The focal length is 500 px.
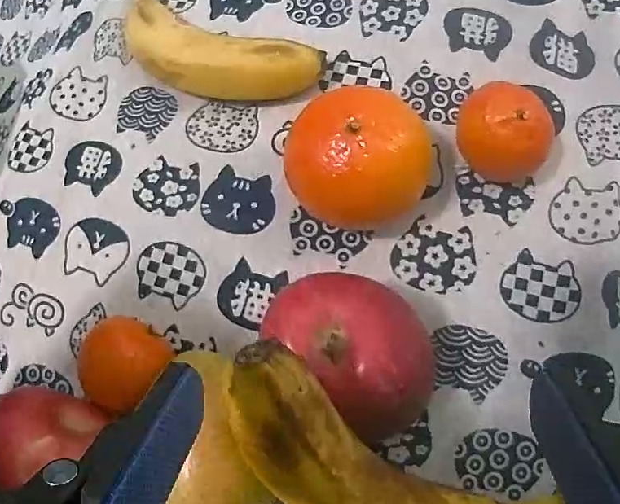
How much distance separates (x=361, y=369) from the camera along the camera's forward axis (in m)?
0.174

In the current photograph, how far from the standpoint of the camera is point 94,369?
0.687 ft

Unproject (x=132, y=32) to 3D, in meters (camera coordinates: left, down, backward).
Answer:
(0.111, -0.132, -0.272)

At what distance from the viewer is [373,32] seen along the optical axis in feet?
0.891

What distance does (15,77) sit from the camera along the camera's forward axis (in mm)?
339

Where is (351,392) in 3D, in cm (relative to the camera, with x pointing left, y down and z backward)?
(-1.4, 5.0, -17.5)

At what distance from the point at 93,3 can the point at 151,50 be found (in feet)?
0.340

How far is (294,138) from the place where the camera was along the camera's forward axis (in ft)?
0.720

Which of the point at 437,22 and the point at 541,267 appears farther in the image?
the point at 437,22

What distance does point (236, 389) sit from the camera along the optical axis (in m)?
0.138

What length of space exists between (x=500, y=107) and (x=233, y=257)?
150mm

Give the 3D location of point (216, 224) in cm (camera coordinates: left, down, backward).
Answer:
(5.0, -1.4, -26.3)

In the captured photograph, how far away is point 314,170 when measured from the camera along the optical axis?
21.2 cm

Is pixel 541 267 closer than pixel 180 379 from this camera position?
No

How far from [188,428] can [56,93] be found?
269 millimetres

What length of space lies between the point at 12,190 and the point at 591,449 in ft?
1.047

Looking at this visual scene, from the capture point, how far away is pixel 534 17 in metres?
0.244

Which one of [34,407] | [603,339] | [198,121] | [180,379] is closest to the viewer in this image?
[180,379]

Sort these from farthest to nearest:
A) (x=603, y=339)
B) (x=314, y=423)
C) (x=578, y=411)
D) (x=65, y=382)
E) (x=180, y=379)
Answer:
(x=65, y=382)
(x=603, y=339)
(x=314, y=423)
(x=180, y=379)
(x=578, y=411)

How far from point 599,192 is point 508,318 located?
0.082 metres

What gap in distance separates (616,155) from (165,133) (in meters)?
0.252

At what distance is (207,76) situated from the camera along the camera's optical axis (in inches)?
10.24

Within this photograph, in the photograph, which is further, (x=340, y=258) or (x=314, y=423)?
(x=340, y=258)
